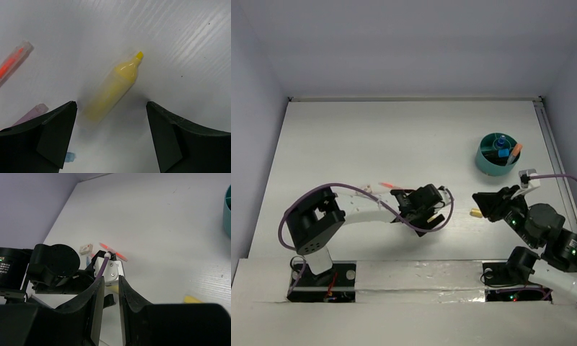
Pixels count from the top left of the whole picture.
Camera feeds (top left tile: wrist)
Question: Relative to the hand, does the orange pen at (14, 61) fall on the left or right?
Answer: Left.

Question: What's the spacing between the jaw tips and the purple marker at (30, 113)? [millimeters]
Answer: 98 millimeters.

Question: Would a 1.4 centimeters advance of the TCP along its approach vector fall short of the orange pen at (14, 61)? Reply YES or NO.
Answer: YES.

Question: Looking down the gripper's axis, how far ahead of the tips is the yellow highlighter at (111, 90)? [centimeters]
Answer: 0.5 centimeters.

